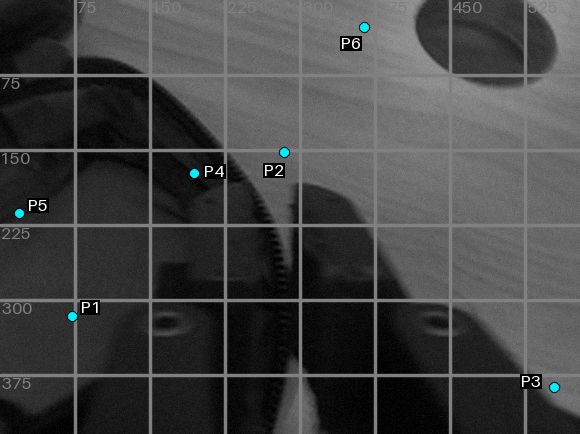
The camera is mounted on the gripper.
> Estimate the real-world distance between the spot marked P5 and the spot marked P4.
Straight line: 54 millimeters.
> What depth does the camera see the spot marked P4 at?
It's roughly 167 millimeters from the lens.
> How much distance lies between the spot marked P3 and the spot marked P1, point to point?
Around 128 millimeters, point to point.
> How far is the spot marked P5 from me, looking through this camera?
The spot marked P5 sits about 164 millimeters away.
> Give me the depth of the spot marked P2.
About 183 millimeters.
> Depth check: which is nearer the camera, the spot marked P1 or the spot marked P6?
The spot marked P1 sits closer.
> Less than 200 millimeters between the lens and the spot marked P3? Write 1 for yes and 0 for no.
1
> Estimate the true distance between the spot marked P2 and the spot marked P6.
That's roughly 63 millimeters.
